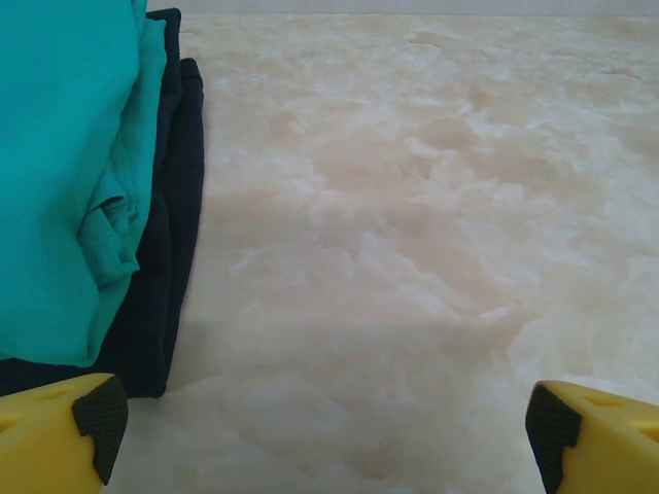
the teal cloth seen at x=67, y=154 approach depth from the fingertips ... 63 mm
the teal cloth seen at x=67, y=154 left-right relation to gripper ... left
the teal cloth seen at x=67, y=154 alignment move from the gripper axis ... left 86 mm, up 42 mm
